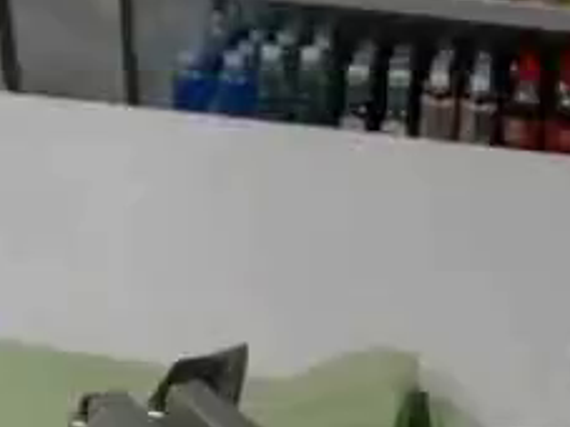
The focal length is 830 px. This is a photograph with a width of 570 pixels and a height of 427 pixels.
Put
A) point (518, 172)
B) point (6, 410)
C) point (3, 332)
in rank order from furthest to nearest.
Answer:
point (518, 172) > point (3, 332) > point (6, 410)

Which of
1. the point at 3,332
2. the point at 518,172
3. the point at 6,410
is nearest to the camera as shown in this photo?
the point at 6,410

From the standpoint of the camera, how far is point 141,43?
142.8 cm

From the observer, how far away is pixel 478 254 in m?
0.53

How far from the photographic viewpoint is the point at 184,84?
4.914 ft

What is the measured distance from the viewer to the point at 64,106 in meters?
0.72

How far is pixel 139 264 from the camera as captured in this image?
0.51 m

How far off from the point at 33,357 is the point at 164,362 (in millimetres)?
65

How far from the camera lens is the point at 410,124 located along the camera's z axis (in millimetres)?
1445

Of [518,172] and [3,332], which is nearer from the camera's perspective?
[3,332]

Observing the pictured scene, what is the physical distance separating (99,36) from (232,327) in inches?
72.35

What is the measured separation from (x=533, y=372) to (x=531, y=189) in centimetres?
21.0

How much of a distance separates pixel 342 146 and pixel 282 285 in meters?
0.19

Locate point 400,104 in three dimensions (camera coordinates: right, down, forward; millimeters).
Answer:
(202, -188, 1419)

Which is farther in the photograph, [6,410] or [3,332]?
[3,332]

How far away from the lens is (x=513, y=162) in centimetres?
63.9

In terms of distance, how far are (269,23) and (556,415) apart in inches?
51.48

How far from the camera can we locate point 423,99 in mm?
1396

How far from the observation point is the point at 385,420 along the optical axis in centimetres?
38.2

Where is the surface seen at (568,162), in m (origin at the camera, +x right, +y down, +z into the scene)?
(0.226, -0.041, 0.638)

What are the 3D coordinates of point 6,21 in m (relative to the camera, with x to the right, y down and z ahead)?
(-0.694, -0.487, 2.195)

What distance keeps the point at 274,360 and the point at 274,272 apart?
81 millimetres

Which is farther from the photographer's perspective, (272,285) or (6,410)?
(272,285)
